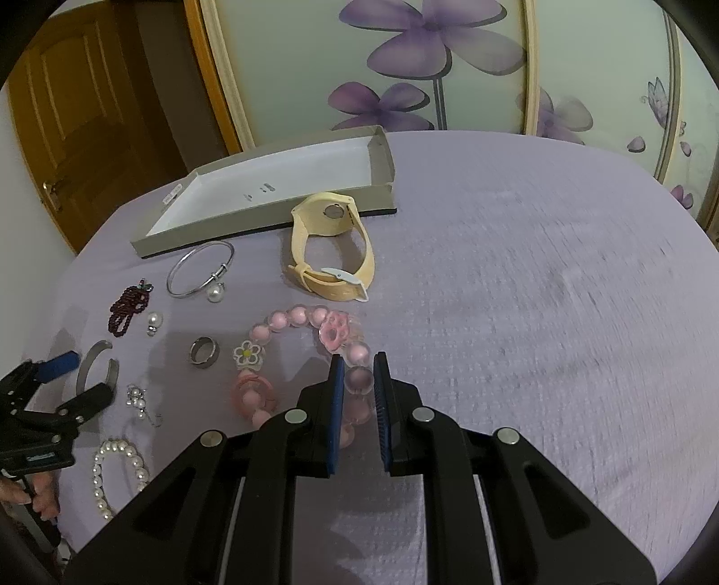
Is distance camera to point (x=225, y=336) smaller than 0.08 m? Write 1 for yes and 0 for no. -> 0
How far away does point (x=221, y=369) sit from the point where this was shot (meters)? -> Approximately 0.148 m.
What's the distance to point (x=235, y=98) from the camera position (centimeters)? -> It's 57.2 cm away.
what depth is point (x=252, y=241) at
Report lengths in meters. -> About 0.229 m from the camera.
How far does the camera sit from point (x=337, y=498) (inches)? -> The camera is 3.8 in from point (x=337, y=498).
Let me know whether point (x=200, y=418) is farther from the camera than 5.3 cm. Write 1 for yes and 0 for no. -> 1
